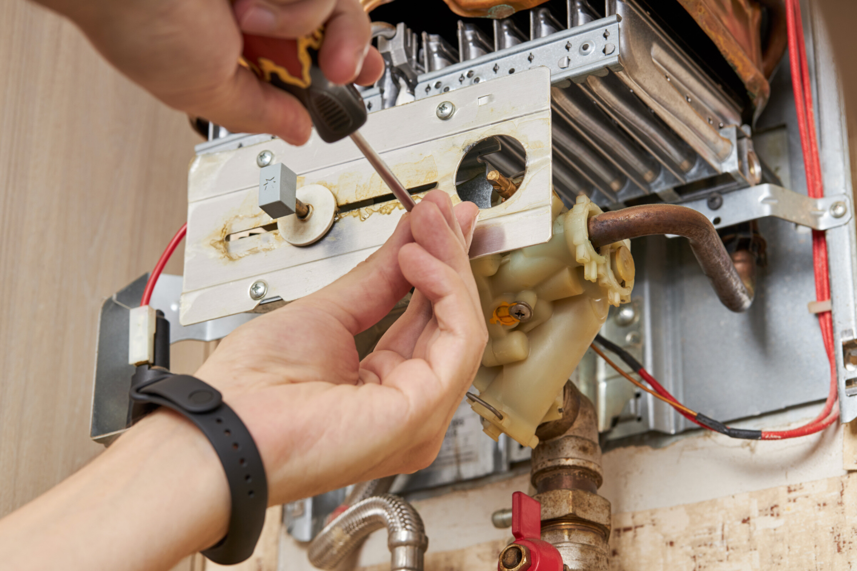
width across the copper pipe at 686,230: 0.5 inches
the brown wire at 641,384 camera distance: 28.2 inches
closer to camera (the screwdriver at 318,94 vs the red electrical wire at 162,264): the screwdriver
